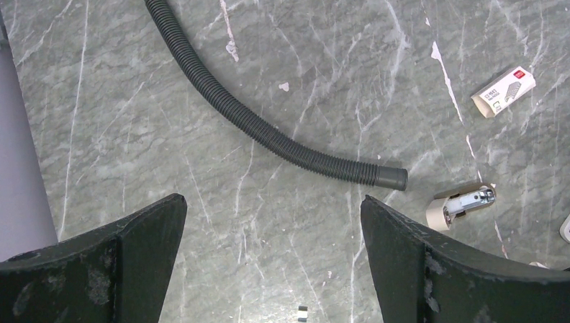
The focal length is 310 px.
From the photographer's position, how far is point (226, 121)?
372 millimetres

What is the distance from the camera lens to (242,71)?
0.37m

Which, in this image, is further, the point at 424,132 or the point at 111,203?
the point at 111,203

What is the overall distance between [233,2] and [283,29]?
71 mm

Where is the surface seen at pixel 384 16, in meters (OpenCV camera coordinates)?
(0.117, -0.169, 0.363)

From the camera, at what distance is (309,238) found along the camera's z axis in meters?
0.36

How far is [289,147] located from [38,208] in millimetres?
324

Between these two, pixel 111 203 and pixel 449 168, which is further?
pixel 111 203

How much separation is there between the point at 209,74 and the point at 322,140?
151 millimetres

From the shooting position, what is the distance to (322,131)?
1.190ft

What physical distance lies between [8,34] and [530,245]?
2.244ft

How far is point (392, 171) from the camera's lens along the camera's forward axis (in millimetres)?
333

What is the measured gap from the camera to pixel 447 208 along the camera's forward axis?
1.069 feet

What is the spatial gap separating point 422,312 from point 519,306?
0.04 metres

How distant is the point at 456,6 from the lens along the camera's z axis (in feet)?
1.17

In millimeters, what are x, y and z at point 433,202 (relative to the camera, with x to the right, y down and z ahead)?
(156, 43, 325)

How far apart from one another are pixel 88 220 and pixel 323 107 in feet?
1.04

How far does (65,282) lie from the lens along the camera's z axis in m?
0.07

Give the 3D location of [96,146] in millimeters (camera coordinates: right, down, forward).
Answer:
(-234, -18, 383)

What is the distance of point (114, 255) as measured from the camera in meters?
0.09
